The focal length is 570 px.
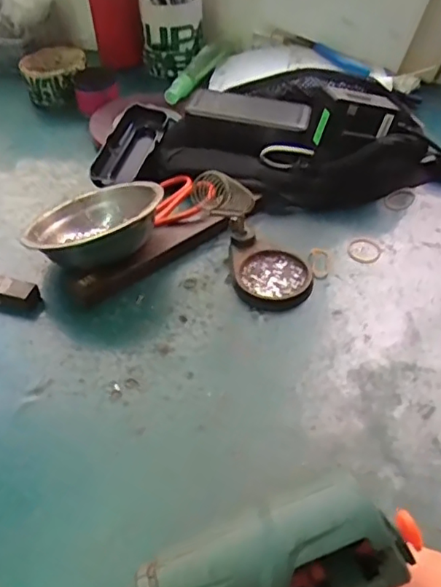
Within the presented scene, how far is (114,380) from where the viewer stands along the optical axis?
0.431 metres

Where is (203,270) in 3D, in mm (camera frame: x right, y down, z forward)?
(-15, -21, 517)

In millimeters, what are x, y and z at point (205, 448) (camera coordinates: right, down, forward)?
(-10, 107, 388)

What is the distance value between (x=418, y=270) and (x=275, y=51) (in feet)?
1.274

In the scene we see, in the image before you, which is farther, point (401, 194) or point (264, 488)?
point (401, 194)

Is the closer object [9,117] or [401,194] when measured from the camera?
[401,194]

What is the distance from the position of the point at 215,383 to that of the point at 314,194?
23.7 cm

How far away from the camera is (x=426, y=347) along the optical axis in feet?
1.450

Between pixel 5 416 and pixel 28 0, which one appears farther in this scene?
pixel 28 0

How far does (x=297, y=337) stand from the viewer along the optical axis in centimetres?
46.1

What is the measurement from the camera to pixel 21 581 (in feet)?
1.084

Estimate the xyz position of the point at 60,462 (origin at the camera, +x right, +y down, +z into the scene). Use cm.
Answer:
(-10.9, 11.5, 38.2)

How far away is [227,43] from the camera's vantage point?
0.769 meters

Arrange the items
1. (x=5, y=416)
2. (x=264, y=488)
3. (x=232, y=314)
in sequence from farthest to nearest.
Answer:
(x=232, y=314) > (x=5, y=416) > (x=264, y=488)

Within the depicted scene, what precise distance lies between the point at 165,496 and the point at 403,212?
36.0cm

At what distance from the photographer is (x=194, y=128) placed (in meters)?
0.607

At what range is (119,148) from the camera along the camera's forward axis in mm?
619

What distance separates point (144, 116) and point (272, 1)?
25.9cm

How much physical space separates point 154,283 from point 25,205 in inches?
7.32

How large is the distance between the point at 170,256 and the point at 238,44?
38.8 centimetres

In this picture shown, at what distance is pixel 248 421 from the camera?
0.402m

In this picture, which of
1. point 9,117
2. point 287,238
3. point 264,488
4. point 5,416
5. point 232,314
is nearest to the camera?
point 264,488

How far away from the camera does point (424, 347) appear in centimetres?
44.2
